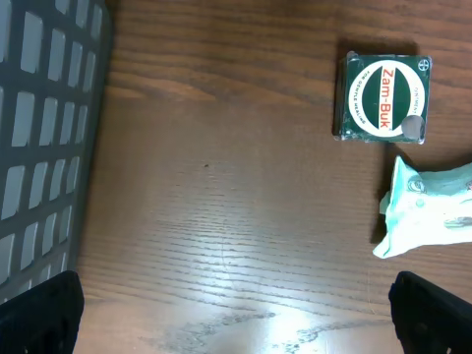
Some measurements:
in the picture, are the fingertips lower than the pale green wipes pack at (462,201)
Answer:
yes
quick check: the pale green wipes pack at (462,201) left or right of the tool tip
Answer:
right
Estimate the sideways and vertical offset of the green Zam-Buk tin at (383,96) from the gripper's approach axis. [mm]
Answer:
right by 110 mm, up by 23 mm
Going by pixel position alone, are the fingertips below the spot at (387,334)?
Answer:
no
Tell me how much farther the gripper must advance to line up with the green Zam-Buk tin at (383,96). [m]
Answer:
0.164 m
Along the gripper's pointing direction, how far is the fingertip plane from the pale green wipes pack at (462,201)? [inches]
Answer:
4.9 in
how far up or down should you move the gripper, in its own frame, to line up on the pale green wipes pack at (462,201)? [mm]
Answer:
down by 41 mm
